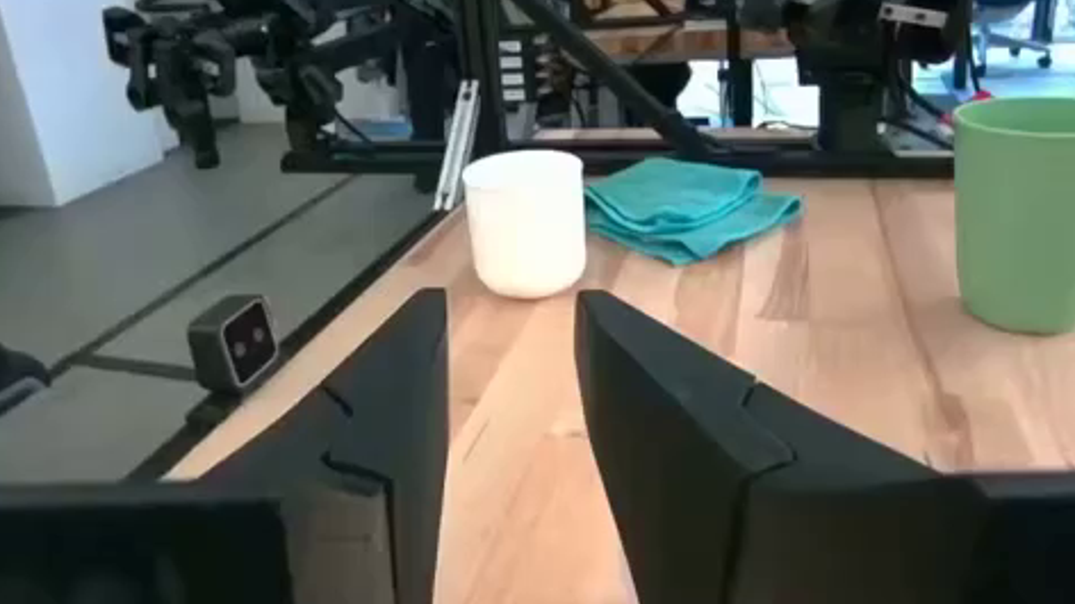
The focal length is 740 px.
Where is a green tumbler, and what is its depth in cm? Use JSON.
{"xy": [1046, 151], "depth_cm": 37.9}
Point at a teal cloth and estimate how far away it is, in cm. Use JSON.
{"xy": [677, 208], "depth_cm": 62.6}
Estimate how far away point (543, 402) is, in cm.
42.1
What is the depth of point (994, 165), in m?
0.401
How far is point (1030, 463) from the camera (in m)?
0.331
